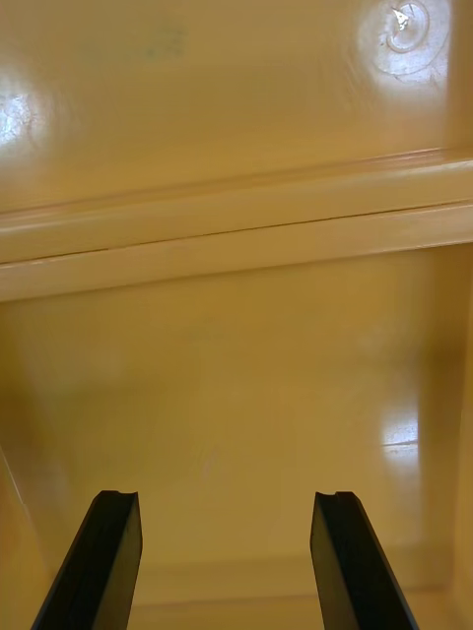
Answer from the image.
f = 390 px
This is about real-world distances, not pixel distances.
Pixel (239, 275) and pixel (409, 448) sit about 162 millimetres from each other.
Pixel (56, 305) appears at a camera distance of 228 millimetres.
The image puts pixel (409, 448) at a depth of 255 millimetres.
